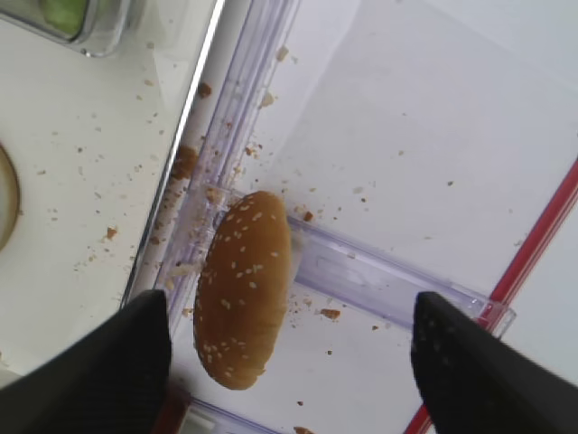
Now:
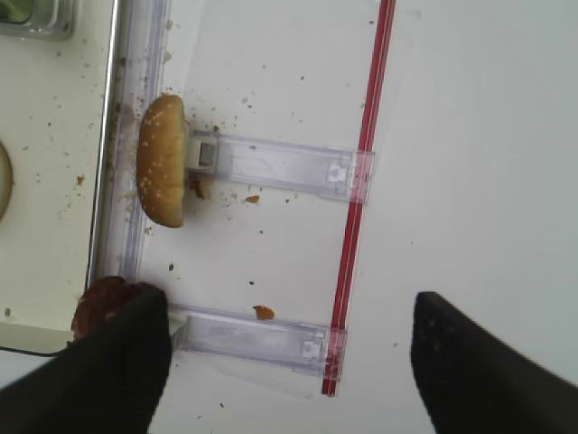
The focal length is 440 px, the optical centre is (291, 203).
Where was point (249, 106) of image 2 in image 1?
[363, 199]
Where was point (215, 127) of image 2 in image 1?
[307, 214]
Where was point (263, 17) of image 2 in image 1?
[424, 84]
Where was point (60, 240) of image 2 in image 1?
[72, 296]
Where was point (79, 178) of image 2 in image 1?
[111, 230]
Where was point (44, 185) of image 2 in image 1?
[62, 226]
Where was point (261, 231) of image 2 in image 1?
[329, 352]
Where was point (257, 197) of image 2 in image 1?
[337, 313]
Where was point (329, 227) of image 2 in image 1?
hidden
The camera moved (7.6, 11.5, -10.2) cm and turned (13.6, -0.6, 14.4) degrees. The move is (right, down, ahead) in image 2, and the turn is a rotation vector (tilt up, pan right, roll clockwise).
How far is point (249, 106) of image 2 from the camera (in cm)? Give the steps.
Same point in image 1: (363, 199)
Lens distortion: small
With the camera's turn undone = (363, 199) rotated by (-13.6, 0.6, -14.4) degrees = (379, 285)
Shift in y = 285 - 106 = 179 px
Pixels from centre = 285 - 203 = 82 px
Depth = (focal length × move down - pixels from centre × move ahead) / shift = (440 × 11.5 - 82 × (-10.2)) / 179 = (5060 - (-836.4)) / 179 = 5896.4 / 179 = 32.9 cm
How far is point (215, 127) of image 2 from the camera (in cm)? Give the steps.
Same point in image 1: (307, 214)
Lens distortion: small
With the camera's turn undone = (307, 214) rotated by (-13.6, 0.6, -14.4) degrees = (328, 315)
Shift in y = 315 - 127 = 188 px
Pixels from centre = 315 - 203 = 112 px
Depth = (focal length × move down - pixels from centre × move ahead) / shift = (440 × 11.5 - 112 × (-10.2)) / 188 = (5060 - (-1142.4)) / 188 = 6202.4 / 188 = 33.0 cm
